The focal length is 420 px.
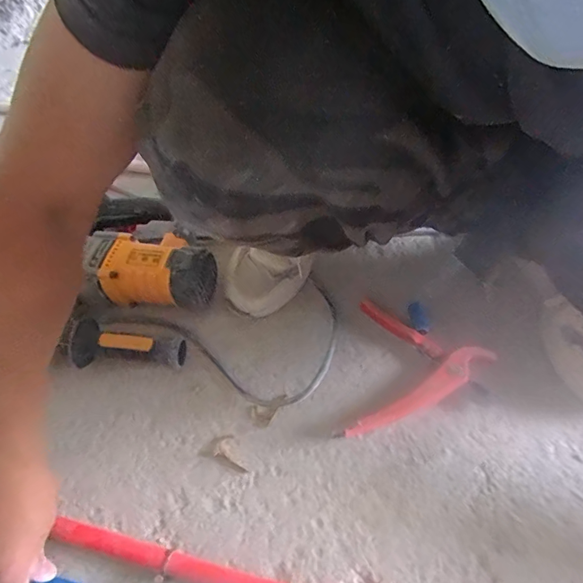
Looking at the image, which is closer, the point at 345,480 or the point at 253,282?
the point at 345,480

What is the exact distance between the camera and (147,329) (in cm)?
56.4

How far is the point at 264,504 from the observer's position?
1.475 feet

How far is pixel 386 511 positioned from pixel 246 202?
38.2 centimetres

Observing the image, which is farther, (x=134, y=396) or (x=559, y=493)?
(x=134, y=396)

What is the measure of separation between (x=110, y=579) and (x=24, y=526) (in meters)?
0.10

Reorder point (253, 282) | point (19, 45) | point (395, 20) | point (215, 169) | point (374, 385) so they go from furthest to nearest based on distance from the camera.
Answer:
point (19, 45)
point (253, 282)
point (374, 385)
point (395, 20)
point (215, 169)

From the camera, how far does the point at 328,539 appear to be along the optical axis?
0.43 metres

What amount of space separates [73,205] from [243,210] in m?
0.17

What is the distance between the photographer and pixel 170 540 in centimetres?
42.5

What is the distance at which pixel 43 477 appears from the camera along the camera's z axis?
0.38 meters

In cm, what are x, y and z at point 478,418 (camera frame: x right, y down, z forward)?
(22.1, 14.9, 49.4)

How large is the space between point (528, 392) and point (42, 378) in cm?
52.8

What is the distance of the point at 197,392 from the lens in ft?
1.74

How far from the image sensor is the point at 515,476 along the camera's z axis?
0.46m

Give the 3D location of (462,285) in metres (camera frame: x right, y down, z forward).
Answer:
(0.241, -0.008, 0.593)

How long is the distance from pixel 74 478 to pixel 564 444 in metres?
0.56

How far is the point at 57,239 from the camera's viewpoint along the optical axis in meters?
0.31

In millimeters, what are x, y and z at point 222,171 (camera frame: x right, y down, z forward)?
(-31, -54, 190)

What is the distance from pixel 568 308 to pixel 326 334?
11.62 inches

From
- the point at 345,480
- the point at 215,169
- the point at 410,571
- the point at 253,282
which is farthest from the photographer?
the point at 253,282

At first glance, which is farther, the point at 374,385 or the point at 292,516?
the point at 374,385

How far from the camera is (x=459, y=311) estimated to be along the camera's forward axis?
0.57 meters
